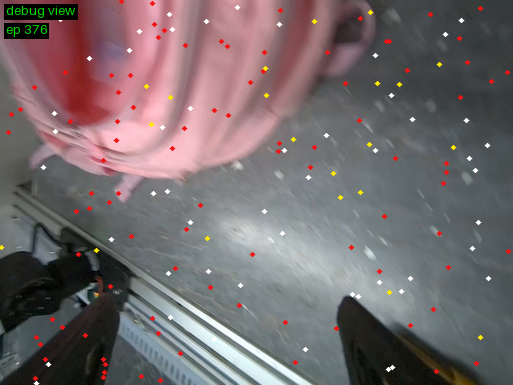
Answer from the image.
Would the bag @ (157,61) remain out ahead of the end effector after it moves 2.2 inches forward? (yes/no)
yes
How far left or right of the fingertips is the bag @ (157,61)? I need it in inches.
left by 2.0 inches
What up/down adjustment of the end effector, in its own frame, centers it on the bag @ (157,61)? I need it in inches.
up by 2.8 inches
